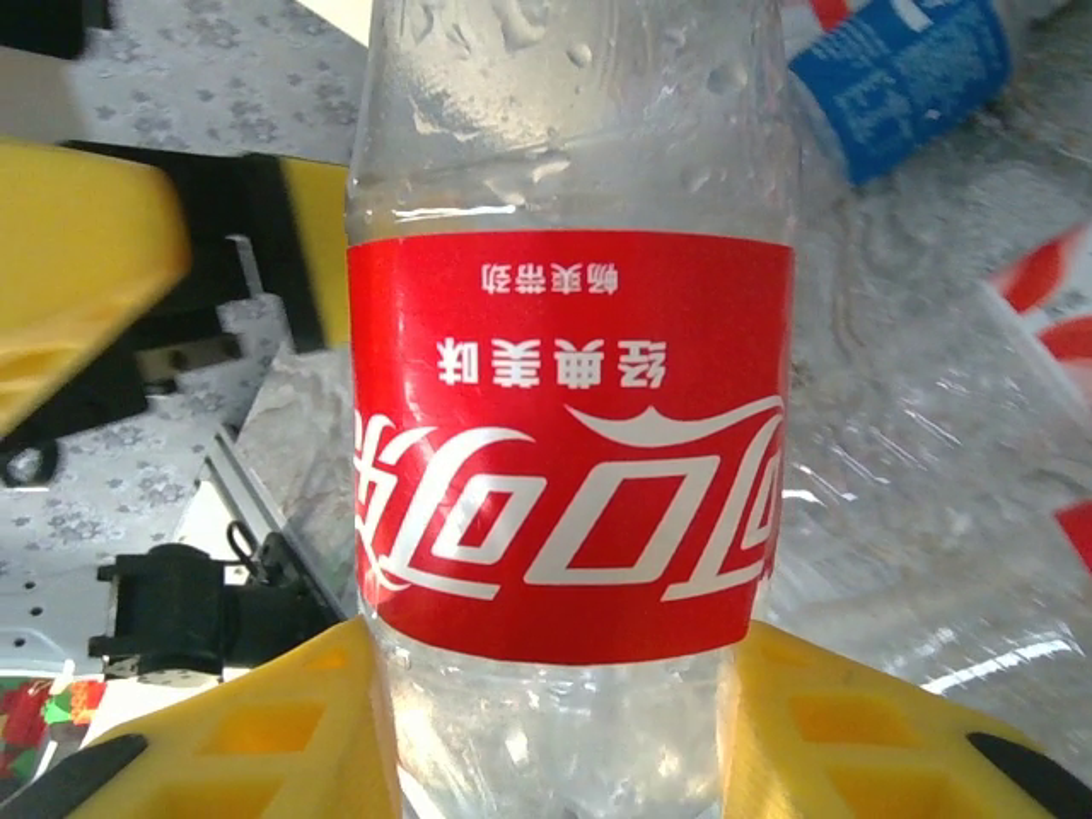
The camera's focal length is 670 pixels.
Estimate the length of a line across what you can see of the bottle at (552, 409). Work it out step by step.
True size ≈ 5.2 cm
Edges: (354, 409), (785, 409)
Apparent size = 785 − 354 = 431 px
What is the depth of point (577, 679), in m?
0.072
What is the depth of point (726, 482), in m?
0.073
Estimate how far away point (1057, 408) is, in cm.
24.8
